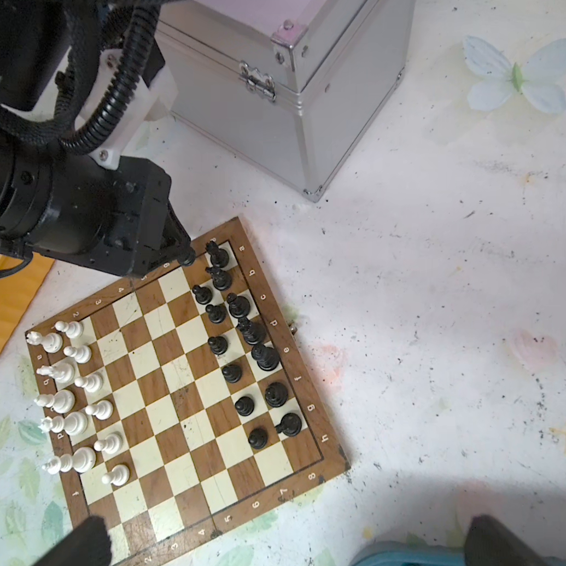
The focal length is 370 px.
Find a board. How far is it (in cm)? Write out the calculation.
Pixel: (205, 483)
Edge pixels: (112, 284), (234, 528)
Size in pixels = sqrt((234 - 112)^2 + (528 - 284)^2) = 273 px
Real size: about 23.9 cm
Depth = focal length * real size / size in pixels = 370 * 23.9 / 273 = 32.4 cm
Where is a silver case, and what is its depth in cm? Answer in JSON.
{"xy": [289, 108], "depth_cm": 25.8}
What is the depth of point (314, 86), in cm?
24.8
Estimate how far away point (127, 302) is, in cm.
35.6
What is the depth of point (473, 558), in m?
0.089
